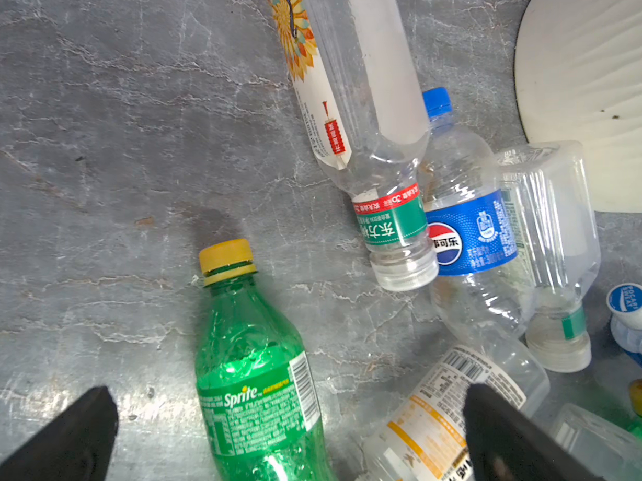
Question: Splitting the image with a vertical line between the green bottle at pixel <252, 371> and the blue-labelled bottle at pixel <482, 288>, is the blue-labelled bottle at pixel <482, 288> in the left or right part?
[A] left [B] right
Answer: [B] right

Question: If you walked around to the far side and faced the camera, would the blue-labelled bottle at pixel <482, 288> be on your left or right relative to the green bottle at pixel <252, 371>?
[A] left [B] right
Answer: [A] left

